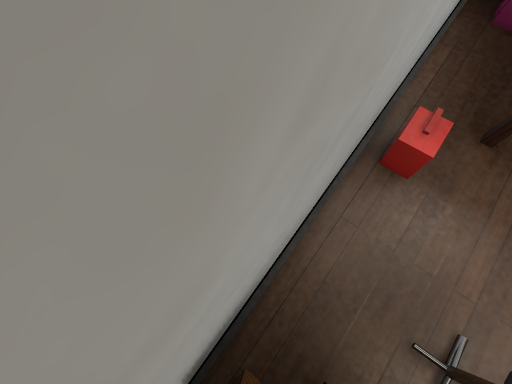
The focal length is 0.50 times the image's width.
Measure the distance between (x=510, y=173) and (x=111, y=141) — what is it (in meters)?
2.713

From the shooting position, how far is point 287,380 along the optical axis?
5.234ft

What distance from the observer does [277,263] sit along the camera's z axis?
171.2 cm

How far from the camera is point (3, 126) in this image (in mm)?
80

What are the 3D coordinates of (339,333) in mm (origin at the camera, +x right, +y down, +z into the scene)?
(527, 893, 1668)

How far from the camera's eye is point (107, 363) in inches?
10.60

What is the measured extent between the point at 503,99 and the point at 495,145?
47.6 cm

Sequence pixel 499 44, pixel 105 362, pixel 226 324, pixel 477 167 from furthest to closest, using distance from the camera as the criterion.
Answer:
pixel 499 44 > pixel 477 167 > pixel 226 324 > pixel 105 362

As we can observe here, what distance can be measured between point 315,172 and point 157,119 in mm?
729

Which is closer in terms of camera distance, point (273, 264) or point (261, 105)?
point (261, 105)

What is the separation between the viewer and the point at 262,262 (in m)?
1.091

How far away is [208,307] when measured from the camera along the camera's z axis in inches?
23.59

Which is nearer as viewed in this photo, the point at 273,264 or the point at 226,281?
the point at 226,281

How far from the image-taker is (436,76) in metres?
2.325

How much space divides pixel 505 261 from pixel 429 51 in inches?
68.85

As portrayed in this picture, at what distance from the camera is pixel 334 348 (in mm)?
1641

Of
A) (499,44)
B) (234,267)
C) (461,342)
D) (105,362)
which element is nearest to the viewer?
(105,362)

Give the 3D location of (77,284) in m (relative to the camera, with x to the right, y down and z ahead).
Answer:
(-0.104, 0.054, 0.154)

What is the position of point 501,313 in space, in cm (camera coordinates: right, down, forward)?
(154.3, 76.3, 166.1)

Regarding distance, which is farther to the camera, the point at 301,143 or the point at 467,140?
the point at 467,140

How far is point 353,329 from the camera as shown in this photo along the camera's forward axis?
1.672 m

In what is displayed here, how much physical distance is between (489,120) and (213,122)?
2804 millimetres

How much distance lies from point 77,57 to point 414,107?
2639 mm
